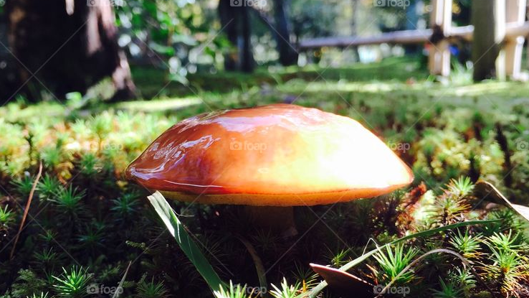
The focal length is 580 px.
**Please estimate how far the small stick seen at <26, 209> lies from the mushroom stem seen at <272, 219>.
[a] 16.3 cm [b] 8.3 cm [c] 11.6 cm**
[b] 8.3 cm

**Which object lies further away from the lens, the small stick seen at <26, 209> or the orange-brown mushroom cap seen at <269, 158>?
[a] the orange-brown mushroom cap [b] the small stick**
[b] the small stick

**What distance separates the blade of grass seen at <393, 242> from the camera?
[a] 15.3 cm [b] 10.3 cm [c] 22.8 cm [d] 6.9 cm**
[a] 15.3 cm

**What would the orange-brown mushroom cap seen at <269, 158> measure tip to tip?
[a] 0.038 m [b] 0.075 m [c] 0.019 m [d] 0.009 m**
[b] 0.075 m

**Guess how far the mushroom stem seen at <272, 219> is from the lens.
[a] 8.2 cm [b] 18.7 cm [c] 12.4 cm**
[b] 18.7 cm

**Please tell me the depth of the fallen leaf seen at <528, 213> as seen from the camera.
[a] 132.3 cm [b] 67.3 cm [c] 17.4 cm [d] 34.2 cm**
[c] 17.4 cm

